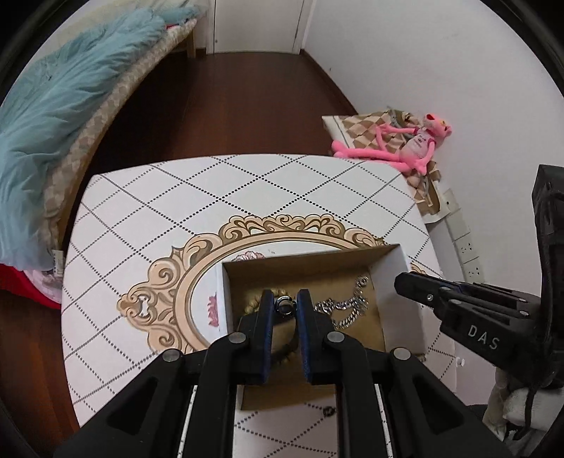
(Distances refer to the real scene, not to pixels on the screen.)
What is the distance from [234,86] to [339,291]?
4.809 ft

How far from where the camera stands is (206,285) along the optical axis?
0.726 ft

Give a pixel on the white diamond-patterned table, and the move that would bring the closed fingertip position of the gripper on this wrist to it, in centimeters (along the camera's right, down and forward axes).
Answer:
[197,211], offset (-10.7, -6.9, 12.4)

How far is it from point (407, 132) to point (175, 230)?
813 mm

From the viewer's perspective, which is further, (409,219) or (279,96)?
(279,96)

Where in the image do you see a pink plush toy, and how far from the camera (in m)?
(405, 141), 0.669 m

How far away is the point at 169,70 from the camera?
1213mm

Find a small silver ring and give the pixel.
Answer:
(283, 306)

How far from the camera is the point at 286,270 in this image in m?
0.208

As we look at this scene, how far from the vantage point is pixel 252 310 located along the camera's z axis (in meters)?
0.212

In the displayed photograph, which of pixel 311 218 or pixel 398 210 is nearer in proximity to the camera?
pixel 311 218

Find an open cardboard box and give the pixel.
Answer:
[391,278]

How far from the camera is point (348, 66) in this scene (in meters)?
1.001

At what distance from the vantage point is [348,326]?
0.224 metres

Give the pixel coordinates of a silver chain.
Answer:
[347,306]

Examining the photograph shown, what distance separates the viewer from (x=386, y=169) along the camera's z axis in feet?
1.130

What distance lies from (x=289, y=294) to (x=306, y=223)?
9.4 centimetres

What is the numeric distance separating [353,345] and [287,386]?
0.517ft

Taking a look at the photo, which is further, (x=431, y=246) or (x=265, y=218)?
(x=431, y=246)

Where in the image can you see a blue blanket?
(53,123)

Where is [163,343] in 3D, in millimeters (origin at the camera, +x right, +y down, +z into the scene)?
(-128, 112, 187)

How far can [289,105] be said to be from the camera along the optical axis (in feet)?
3.684

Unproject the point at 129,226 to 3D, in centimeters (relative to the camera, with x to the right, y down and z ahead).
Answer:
(-20.1, -1.7, 23.1)
